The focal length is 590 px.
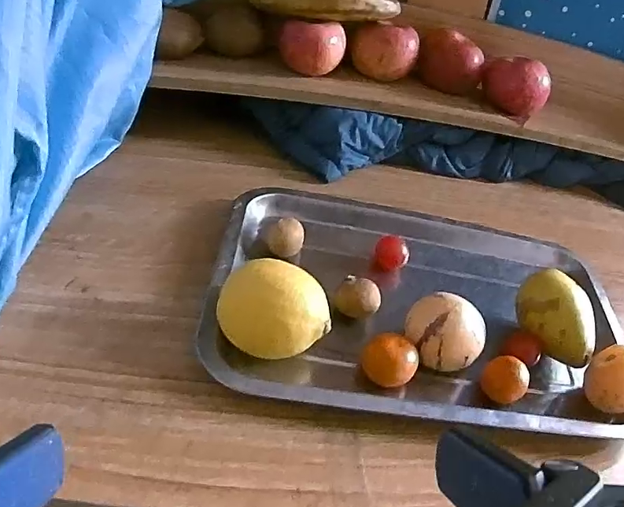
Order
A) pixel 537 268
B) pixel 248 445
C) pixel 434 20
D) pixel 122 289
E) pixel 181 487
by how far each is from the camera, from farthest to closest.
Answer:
pixel 434 20, pixel 537 268, pixel 122 289, pixel 248 445, pixel 181 487

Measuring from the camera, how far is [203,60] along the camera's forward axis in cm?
52.3

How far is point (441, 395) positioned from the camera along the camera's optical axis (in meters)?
0.34

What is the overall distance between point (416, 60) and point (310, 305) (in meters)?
0.34

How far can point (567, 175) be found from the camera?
596mm

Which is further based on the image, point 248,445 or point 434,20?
point 434,20

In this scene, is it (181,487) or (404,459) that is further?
(404,459)

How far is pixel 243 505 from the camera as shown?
0.856 feet

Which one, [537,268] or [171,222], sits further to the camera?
[537,268]

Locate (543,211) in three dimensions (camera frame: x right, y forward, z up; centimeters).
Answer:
(23.4, 55.5, 4.4)

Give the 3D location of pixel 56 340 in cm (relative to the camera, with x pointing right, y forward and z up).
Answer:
(-15.0, 31.7, -5.1)

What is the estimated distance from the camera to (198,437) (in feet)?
0.94

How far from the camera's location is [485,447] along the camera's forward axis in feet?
0.38

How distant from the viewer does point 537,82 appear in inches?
20.86

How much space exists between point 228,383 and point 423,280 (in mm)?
185

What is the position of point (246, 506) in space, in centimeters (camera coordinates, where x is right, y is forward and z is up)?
(-3.0, 26.1, -12.2)

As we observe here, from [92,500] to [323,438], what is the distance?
0.414 ft

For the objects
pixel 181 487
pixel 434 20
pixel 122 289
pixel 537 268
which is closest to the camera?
pixel 181 487

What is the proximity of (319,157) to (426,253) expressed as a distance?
5.25 inches

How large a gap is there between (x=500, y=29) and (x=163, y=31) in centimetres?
35.8

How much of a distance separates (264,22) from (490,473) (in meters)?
0.50

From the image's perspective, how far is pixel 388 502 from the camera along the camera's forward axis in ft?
0.91

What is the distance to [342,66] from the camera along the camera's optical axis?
1.854ft
